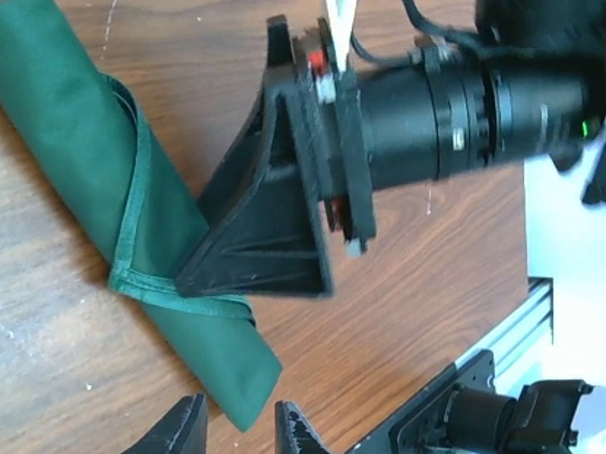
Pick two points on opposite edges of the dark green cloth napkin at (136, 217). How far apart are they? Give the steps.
Real size ≈ 25.0 cm
Endpoints: (5, 0), (256, 415)
Apparent size = √((256 − 5)² + (415 − 0)²) = 485 px
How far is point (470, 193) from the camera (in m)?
0.593
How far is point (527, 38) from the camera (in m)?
0.224
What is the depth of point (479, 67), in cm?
24.4
